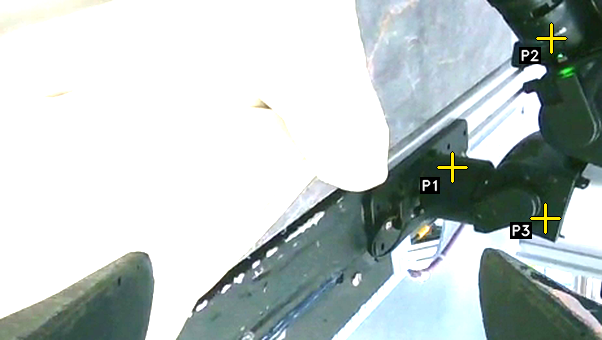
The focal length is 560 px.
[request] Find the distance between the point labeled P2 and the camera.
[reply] 387 millimeters
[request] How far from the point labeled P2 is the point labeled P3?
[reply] 146 millimeters
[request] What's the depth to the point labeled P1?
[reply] 510 millimeters
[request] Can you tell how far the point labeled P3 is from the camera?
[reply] 446 millimeters
